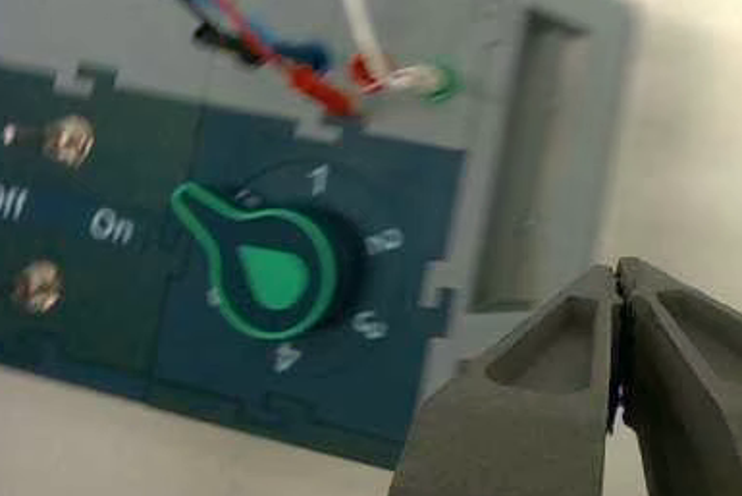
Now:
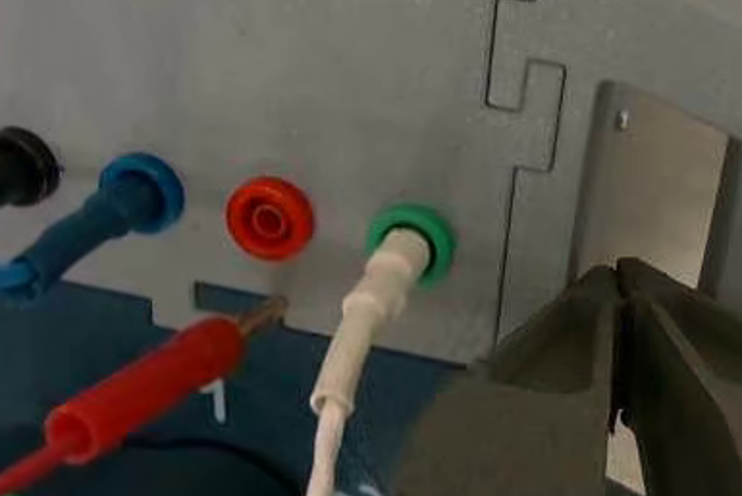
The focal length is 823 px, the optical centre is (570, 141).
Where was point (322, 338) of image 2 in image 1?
[384, 141]
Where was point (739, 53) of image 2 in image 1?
out of view
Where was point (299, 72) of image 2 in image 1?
[398, 1]
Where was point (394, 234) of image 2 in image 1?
[429, 72]
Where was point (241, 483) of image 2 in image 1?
[326, 216]
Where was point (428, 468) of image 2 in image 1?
on the gripper
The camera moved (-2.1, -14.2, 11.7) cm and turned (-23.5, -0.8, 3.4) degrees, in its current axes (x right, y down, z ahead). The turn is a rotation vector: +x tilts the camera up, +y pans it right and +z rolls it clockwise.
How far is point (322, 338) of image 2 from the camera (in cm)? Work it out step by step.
In image 1: (384, 141)
Lens distortion: small
With the camera's turn undone = (384, 141) rotated by (23.5, 0.8, -3.4) degrees = (370, -204)
Parallax in y = -204 - 338 = -542 px
Pixels from centre = -204 - 141 = -345 px
Depth = (focal length * move down - pixels from centre * move ahead) / parallax = (823 * (-14.2) - (-345) * 11.7) / (-542) = (-11686.6 - (-4036.5)) / (-542) = -7650.1 / (-542) = 14.1 cm
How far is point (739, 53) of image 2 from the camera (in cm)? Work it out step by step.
In image 1: out of view, so can't triangulate
Estimated depth ~ 11.3 cm
